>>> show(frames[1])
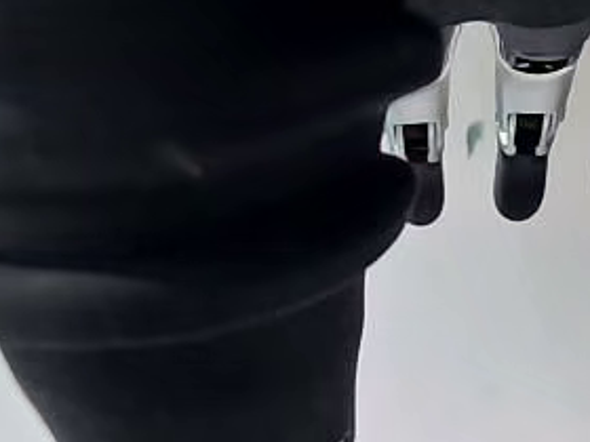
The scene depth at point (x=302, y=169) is 6.5 centimeters.
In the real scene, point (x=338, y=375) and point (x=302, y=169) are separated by 3.0 centimeters, point to point.
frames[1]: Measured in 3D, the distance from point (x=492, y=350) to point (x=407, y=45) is 70.3 centimeters.
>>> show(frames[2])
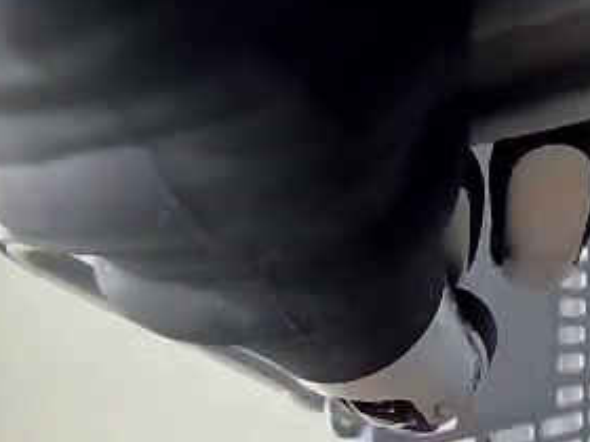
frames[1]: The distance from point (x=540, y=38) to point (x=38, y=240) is 12.5 centimeters.
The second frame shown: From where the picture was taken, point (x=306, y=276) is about 6.8 centimeters away.
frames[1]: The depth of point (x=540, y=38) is 15.1 centimeters.
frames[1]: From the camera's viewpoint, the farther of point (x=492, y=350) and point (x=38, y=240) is point (x=492, y=350).
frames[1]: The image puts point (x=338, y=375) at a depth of 8.2 centimeters.
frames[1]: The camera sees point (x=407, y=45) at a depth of 6.3 centimeters.
